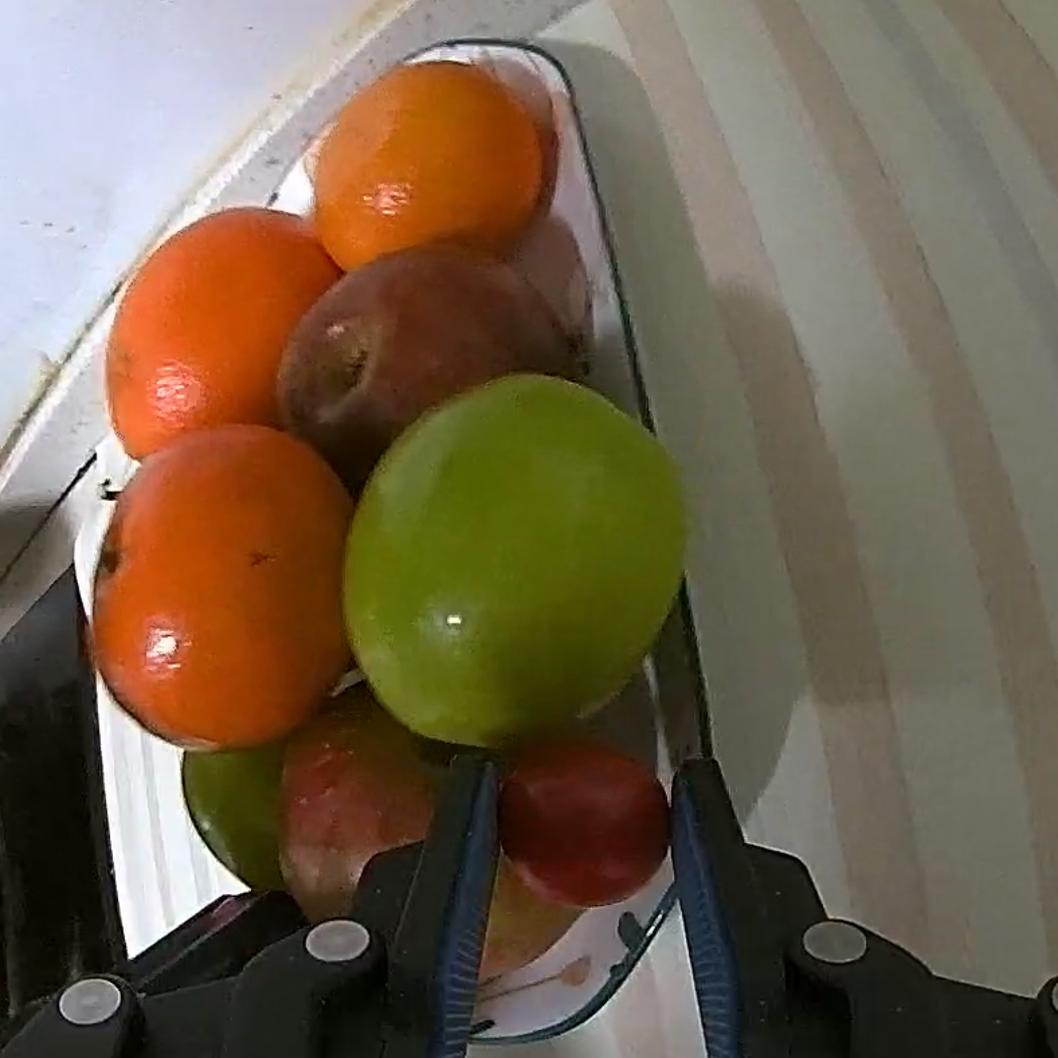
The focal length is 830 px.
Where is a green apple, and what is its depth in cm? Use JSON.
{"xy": [516, 540], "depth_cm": 11.6}
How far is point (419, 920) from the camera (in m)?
0.081
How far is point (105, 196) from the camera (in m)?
0.259
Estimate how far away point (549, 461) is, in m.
0.118
